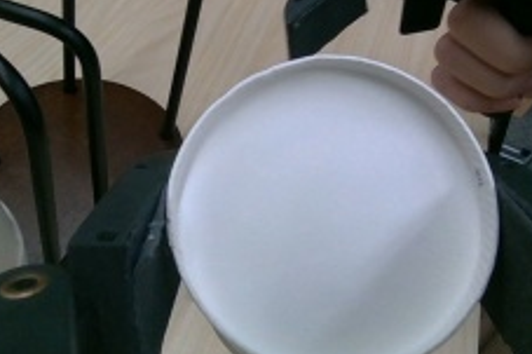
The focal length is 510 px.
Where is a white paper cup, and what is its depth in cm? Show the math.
Pixel: (331, 191)
Edge pixels: (169, 218), (495, 218)
Apparent span = 495 − 169 = 326 px
Actual span ≈ 5.3 cm
Distance from the camera = focal length × actual span / apparent span = 510 × 5.3 / 326 = 8.3 cm
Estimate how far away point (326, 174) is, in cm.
8.5
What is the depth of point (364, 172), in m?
0.085
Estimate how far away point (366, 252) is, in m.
0.082
